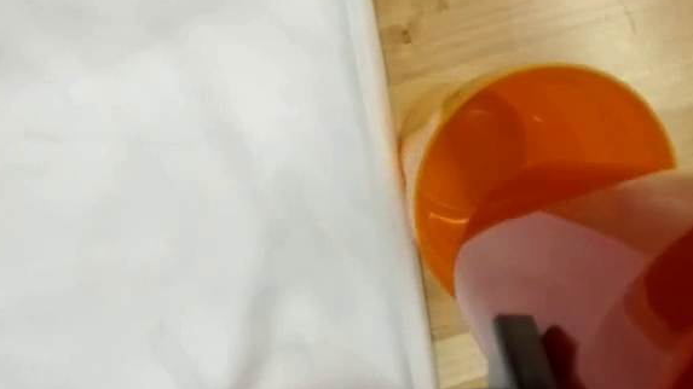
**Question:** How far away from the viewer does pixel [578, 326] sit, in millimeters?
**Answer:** I'd say 149mm.

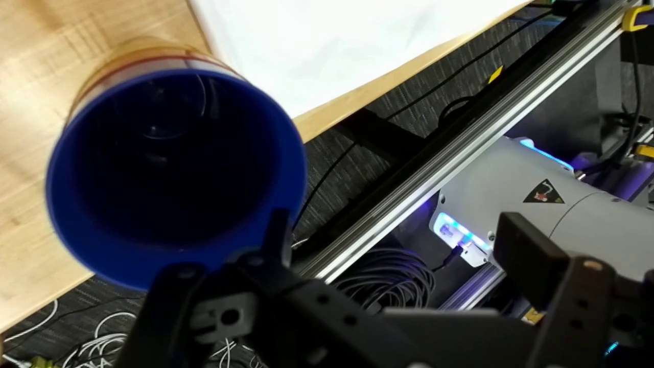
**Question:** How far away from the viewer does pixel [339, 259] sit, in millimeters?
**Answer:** I'd say 442mm.

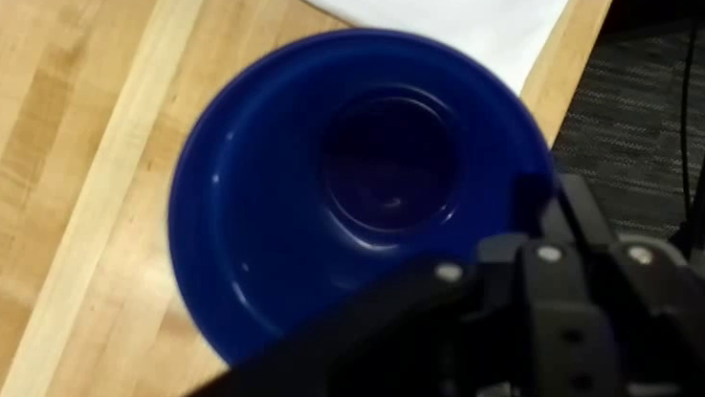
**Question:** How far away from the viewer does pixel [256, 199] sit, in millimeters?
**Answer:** I'd say 202mm.

